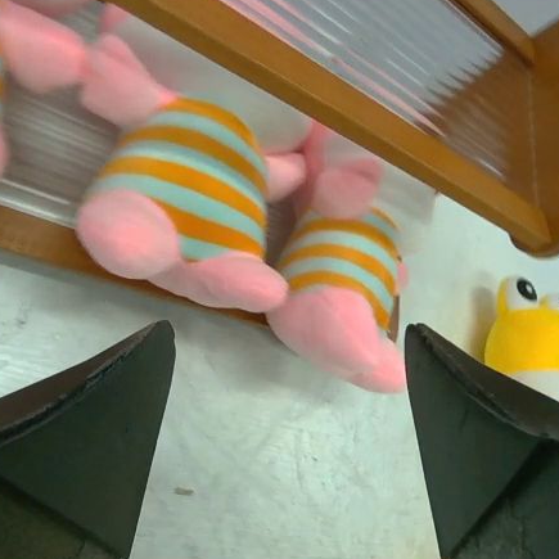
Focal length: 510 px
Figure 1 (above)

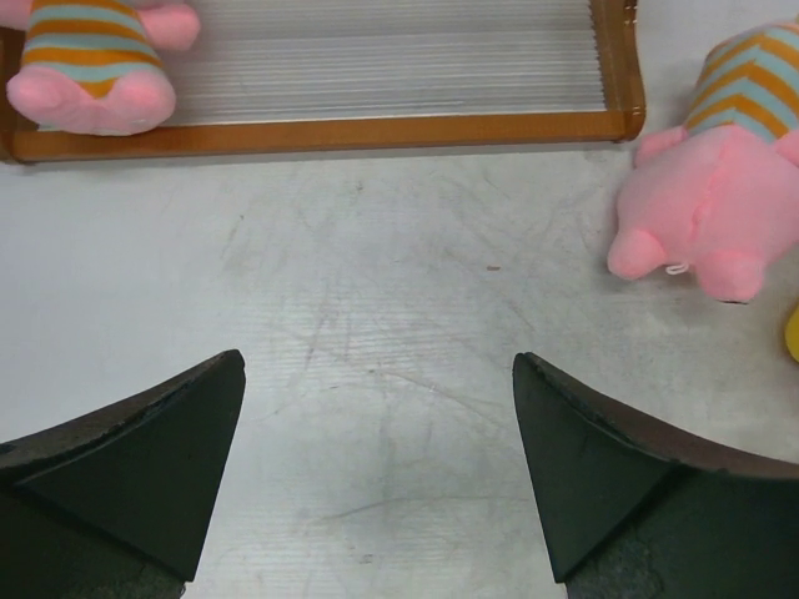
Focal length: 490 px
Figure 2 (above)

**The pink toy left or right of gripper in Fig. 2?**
Right

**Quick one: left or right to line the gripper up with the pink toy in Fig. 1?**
Left

